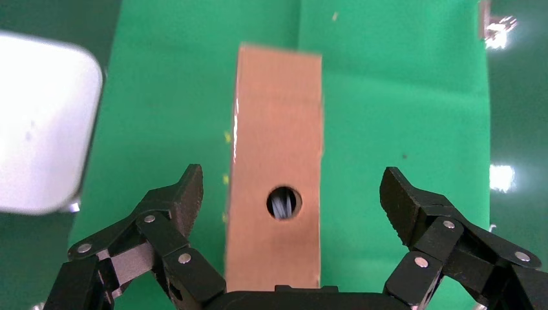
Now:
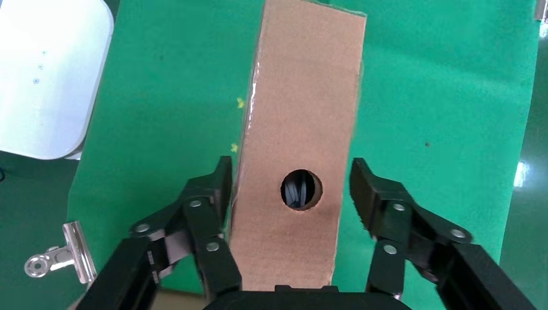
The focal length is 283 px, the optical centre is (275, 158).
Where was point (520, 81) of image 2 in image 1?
[477, 90]
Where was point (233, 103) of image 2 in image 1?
[220, 136]
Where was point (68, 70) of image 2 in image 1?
[59, 123]
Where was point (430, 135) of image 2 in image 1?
[404, 148]
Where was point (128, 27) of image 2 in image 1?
[115, 78]
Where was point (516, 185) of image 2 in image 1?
[490, 185]
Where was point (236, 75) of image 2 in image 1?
[219, 112]
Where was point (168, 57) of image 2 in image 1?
[155, 101]
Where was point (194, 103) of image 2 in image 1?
[181, 141]
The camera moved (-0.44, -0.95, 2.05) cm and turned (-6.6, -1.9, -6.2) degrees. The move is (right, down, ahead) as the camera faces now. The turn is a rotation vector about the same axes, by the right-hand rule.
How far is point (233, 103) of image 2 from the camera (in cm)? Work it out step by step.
Same point in image 1: (220, 136)
Lens distortion: small
With the camera's turn undone = (220, 136) rotated by (6.6, 1.9, 6.2) degrees = (233, 98)
Disparity in y = 98 − 103 = -5 px, too small to triangulate
Depth ≈ 38.2 cm
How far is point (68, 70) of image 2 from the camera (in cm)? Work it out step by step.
Same point in image 1: (59, 123)
Lens distortion: small
With the camera's turn undone = (59, 123) rotated by (6.6, 1.9, 6.2) degrees = (75, 68)
Disparity in x = 75 − 68 = 7 px, too small to triangulate
Depth ≈ 37.9 cm
